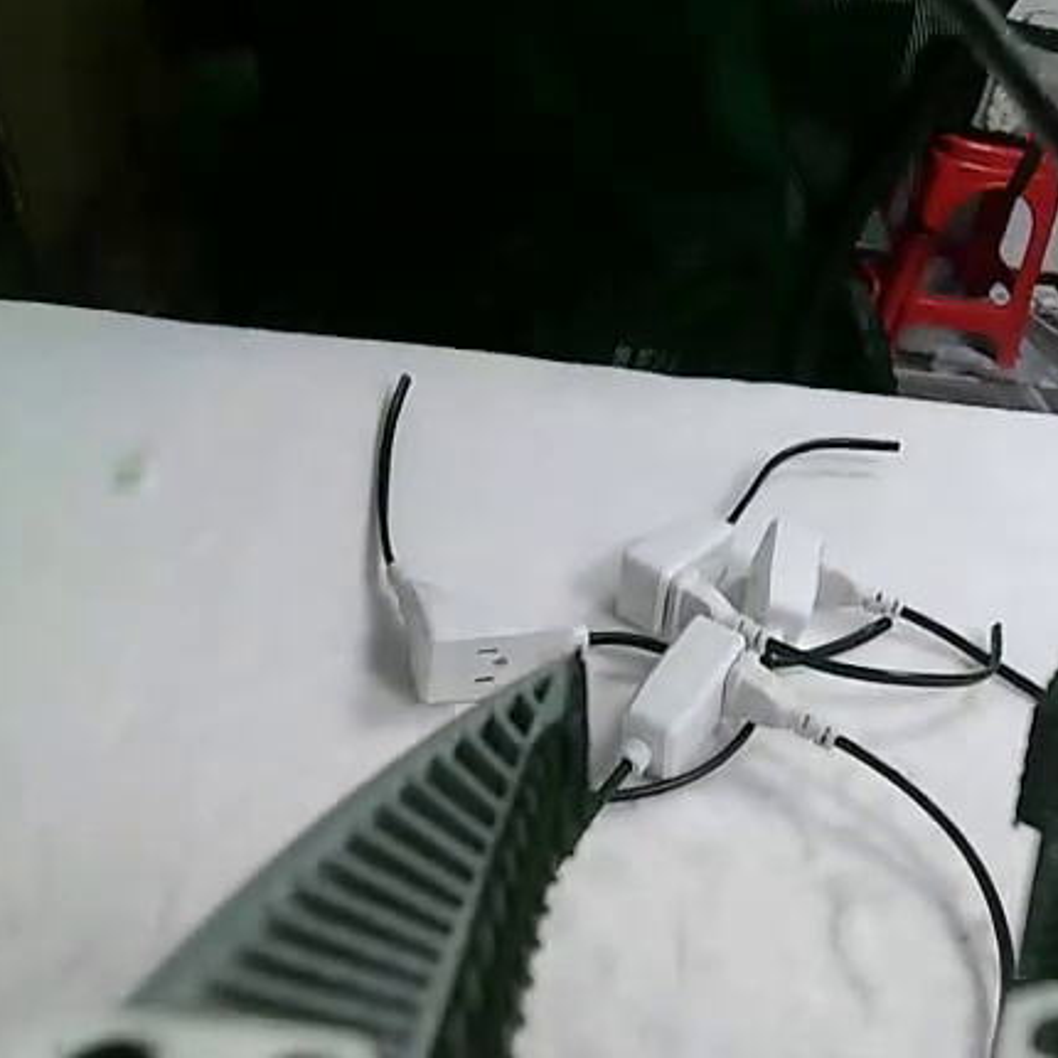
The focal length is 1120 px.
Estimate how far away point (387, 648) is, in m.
0.338
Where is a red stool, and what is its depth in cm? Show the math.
Position in the image: (965, 171)
Endpoints: (946, 326), (996, 141)
Span in the image = sqrt((996 - 946)^2 + (326 - 141)^2) = 192 px
True span: about 27.6 cm
Depth = focal length * true span / span in the image = 1120 * 27.6 / 192 = 161.0 cm
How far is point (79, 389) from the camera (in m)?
0.405
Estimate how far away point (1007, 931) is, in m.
0.300
